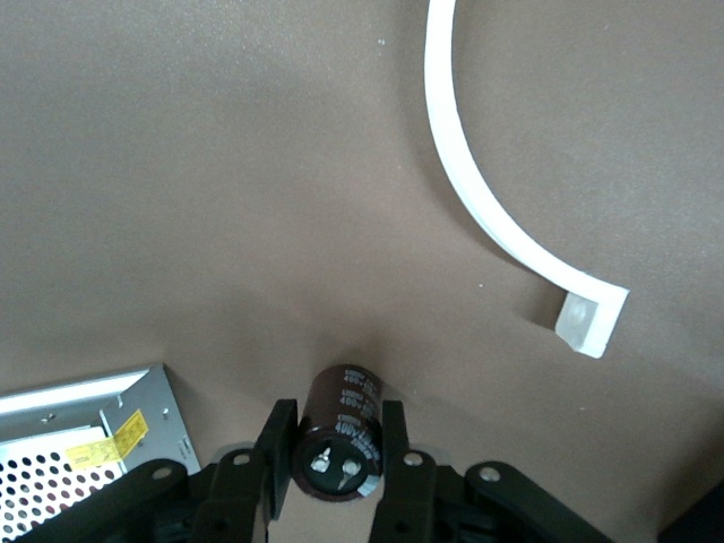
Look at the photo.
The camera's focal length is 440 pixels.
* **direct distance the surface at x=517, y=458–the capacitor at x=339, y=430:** 9.1 cm
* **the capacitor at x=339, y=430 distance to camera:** 13.4 cm
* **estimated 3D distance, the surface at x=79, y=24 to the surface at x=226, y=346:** 13.0 cm
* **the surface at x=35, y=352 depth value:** 19.0 cm
